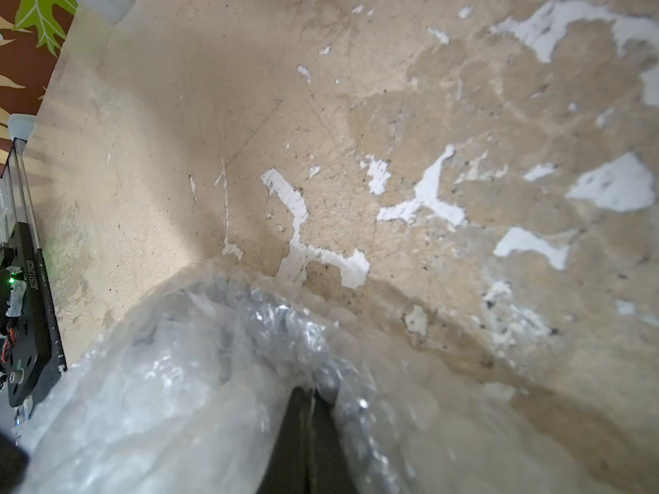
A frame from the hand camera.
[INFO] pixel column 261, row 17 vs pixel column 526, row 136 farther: pixel column 261, row 17
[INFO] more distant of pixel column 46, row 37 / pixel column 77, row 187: pixel column 46, row 37
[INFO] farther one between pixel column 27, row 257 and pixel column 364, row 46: pixel column 27, row 257
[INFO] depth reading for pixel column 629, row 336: 2.9 inches
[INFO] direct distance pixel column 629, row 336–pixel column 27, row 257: 17.7 inches
